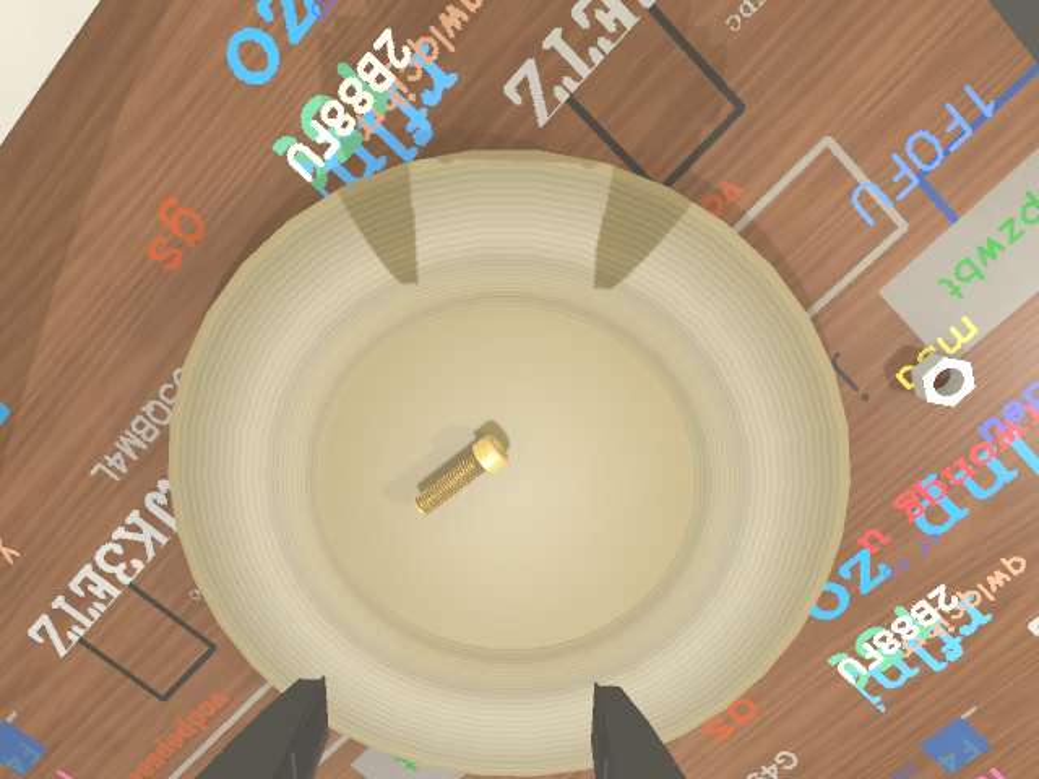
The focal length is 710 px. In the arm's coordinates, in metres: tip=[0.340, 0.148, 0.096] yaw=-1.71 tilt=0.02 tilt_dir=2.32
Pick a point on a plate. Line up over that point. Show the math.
Plate: at (599, 497)
Where the gripper would land: (494, 464)
Offset right in the image ≈ 0.040 m
Offset up in the image ≈ -0.017 m
Image right, in the arm's axes = (cos(yaw), sin(yaw)) = (cos(-1.71), sin(-1.71)) = (-0.139, -0.990)
Image up, in the arm's axes = (-sin(yaw), cos(yaw)) = (0.990, -0.139)
Move = offset right × image right + offset up × image up = 0.040 × (-0.139, -0.990) + (-0.017) × (0.990, -0.139) = (-0.022, -0.037) m
Target = tip + move = (0.340, 0.148) + (-0.022, -0.037) = (0.318, 0.111) m
Length of the move = √((-0.022)² + (-0.037)²) = 0.043 m
Already lined up (within 0.02 m)? 0.043 ≥ 0.02, so no
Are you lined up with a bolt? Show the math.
Bolt: at (463, 473)
Where the gripper would land: (494, 464)
Offset right in the image ≈ -0.010 m
Offset up in the image ≈ -0.004 m
Image right, in the arm's axes = (cos(yaw), sin(yaw)) = (cos(-1.71), sin(-1.71)) = (-0.139, -0.990)
Image up, in the arm's axes = (-sin(yaw), cos(yaw)) = (0.990, -0.139)
Move = offset right × image right + offset up × image up = -0.010 × (-0.139, -0.990) + (-0.004) × (0.990, -0.139) = (-0.003, 0.010) m
Target = tip + move = (0.340, 0.148) + (-0.003, 0.010) = (0.337, 0.158) m
Length of the move = √((-0.003)² + 0.010²) = 0.010 m
Lined up (within 0.02 m)? 0.010 < 0.02, so yes
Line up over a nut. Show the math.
Nut: at (952, 388)
Where the gripper would land: (494, 464)
Offset right in the image ≈ 0.159 m
Offset up in the image ≈ 0.029 m
Image right, in the arm's axes = (cos(yaw), sin(yaw)) = (cos(-1.71), sin(-1.71)) = (-0.139, -0.990)
Image up, in the arm's axes = (-sin(yaw), cos(yaw)) = (0.990, -0.139)
Move = offset right × image right + offset up × image up = 0.159 × (-0.139, -0.990) + 0.029 × (0.990, -0.139) = (0.007, -0.161) m
Target = tip + move = (0.340, 0.148) + (0.007, -0.161) = (0.347, -0.013) m
Length of the move = √(0.007² + (-0.161)²) = 0.161 m
Already lined up (within 0.02 m)? 0.161 ≥ 0.02, so no
